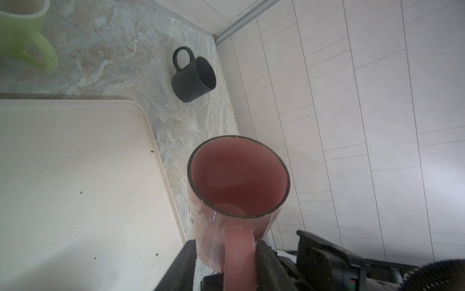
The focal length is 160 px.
Tell me how much farther the gripper must advance to line up with the black mug seen at <194, 79>. Tell me briefly.
About 38.5 cm.
Which way should I jog the tool to line it up with the black mug seen at <194, 79>, left or right? Tell me briefly.
Looks like left.
Find how much the black mug seen at <194, 79> is above or below the end effector axis, per the wrist camera. Tell me briefly.
6.3 cm up.
